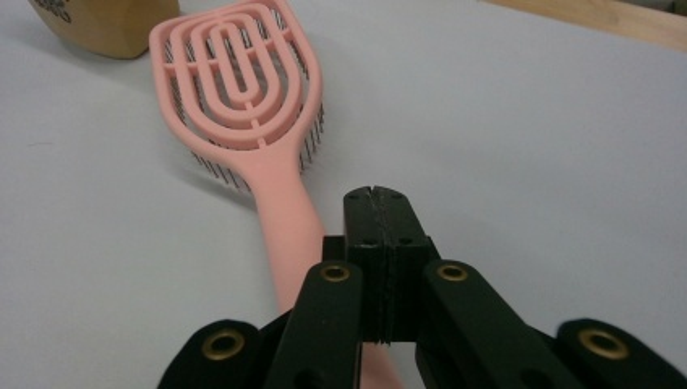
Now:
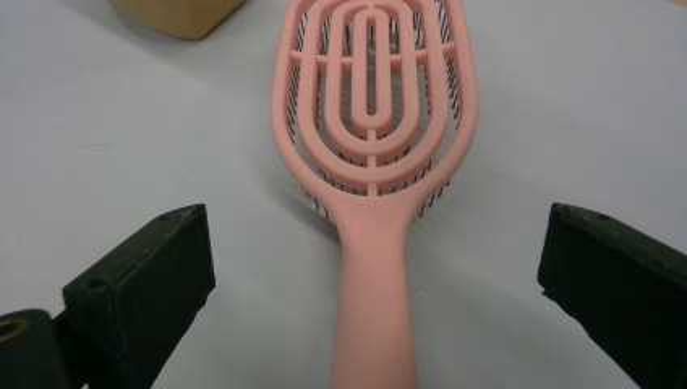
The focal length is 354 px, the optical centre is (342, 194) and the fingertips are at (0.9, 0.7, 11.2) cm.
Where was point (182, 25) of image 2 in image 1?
[118, 46]
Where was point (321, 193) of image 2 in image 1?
[220, 157]
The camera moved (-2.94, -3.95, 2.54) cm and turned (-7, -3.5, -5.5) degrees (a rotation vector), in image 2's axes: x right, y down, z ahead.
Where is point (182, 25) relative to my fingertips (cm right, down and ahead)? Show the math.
In image 1: (118, 46)
Lens distortion: small
Corrected for the turn = (118, 46) rotated by (7, 3.5, 5.5) degrees = (152, -22)
Parallax in y = -22 - 25 = -47 px
Pixels from centre = -22 - 194 = -216 px
Depth = (focal length · move down - pixels from centre · move ahead) / parallax = (354 · (-3.95) - (-216) · 2.54) / (-47) = (-1398.3 - (-548.64)) / (-47) = -849.66 / (-47) = 18.1 cm
Right of the camera = (x - centre x) · depth / focal length = (182 - 342) · 18.1 / 354 = -8.2 cm
Down from the camera = (y - centre y) · depth / focal length = (25 - 194) · 18.1 / 354 = -8.6 cm
From the fingertips = (right, down, depth) - fingertips = (-8.2, -8.6, 18.1) - (0.9, 0.7, 11.2) = (-9.1, -9.3, 6.9) cm
Would the fingertips close on that exact spot? no
